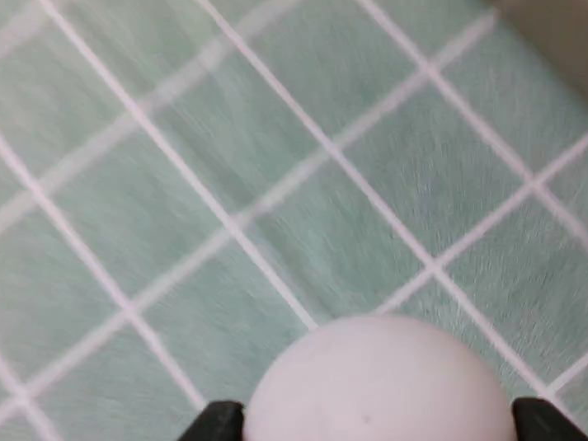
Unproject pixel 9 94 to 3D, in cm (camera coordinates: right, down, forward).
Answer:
(-8.6, -3.8, 23.8)

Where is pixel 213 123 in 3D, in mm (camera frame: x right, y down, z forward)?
(-24, -29, 228)

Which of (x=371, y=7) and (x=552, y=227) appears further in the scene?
(x=371, y=7)

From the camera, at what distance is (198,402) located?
8.18 inches

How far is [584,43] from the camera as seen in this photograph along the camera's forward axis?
0.220 meters

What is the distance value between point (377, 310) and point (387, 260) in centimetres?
1.5

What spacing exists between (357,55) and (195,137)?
55mm

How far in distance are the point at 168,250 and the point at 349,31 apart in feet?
0.280

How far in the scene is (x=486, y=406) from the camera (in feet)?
0.348

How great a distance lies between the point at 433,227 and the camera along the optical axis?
212 millimetres

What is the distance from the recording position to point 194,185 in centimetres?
22.4

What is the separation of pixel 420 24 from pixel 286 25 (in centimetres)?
4.1

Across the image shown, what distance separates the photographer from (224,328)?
0.212 m

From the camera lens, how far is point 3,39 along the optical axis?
0.243m

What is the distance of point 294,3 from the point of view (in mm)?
235

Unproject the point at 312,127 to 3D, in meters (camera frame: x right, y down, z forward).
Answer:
(0.005, -0.028, 0.224)

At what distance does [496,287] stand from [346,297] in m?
0.042

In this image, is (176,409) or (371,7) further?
(371,7)

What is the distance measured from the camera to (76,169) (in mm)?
229

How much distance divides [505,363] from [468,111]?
74 mm
